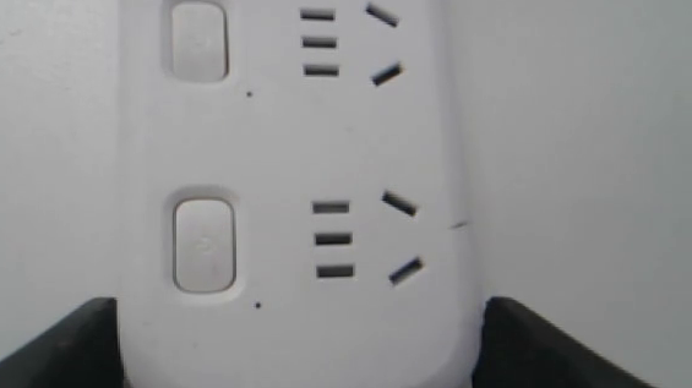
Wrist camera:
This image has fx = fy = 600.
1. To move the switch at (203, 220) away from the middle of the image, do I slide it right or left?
left
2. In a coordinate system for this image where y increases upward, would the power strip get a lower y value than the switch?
yes
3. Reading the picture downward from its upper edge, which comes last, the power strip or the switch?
the power strip
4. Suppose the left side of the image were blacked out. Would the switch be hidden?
yes
